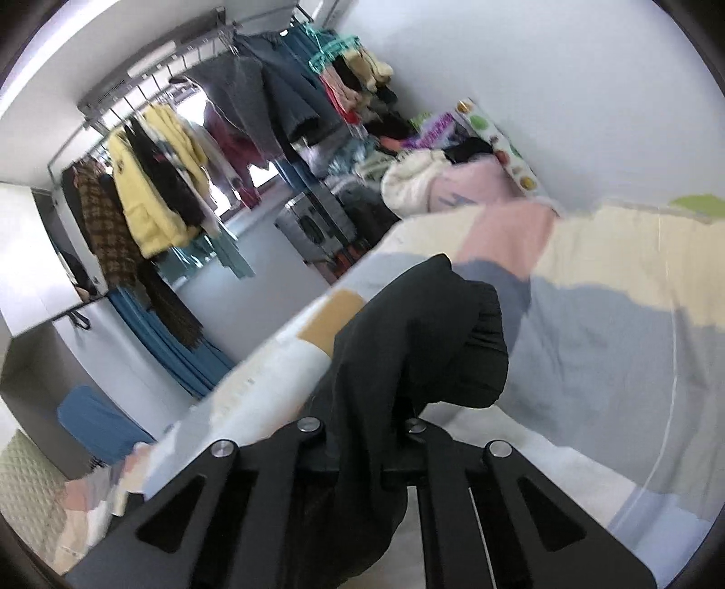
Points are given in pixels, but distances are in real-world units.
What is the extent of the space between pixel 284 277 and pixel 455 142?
1.53 meters

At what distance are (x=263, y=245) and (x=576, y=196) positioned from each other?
6.752ft

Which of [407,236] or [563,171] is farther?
[563,171]

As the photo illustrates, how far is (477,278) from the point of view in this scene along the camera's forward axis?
36.3 cm

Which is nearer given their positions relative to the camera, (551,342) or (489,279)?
(551,342)

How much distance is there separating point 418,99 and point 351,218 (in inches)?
33.77

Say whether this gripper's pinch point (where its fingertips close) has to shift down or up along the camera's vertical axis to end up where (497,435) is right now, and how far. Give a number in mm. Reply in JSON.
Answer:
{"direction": "down", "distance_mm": 82}

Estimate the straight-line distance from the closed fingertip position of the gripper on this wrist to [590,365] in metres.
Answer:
0.21

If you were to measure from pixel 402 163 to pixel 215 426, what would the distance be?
1.44 metres

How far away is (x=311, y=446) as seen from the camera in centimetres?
7.7

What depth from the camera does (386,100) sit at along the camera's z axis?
1347mm

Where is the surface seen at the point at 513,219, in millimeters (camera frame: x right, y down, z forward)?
(256, -133, 401)

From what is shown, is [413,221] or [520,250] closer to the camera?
[520,250]

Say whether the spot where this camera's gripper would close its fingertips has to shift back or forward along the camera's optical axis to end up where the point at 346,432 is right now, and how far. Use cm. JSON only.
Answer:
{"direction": "back", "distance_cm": 5.0}

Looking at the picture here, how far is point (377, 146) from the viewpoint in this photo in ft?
4.96

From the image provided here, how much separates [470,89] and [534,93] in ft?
1.16

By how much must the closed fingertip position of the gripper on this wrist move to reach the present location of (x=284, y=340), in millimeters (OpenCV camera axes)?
(-187, 66, 541)

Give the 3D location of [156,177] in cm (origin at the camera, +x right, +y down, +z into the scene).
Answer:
(-77.7, -46.8, 78.3)

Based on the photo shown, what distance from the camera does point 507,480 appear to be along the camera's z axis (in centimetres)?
5.4

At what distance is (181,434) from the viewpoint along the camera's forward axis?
565mm

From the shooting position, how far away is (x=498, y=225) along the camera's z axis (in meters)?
0.42

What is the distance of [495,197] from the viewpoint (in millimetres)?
1138

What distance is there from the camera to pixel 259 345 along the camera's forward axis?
2114mm

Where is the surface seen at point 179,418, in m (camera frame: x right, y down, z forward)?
(-1.186, 0.788, 1.440)

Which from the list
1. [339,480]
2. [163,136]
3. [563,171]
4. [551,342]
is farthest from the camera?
[563,171]

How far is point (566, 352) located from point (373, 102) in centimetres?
167.0

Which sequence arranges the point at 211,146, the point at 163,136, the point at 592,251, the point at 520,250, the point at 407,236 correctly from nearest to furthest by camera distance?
the point at 592,251 → the point at 520,250 → the point at 407,236 → the point at 163,136 → the point at 211,146
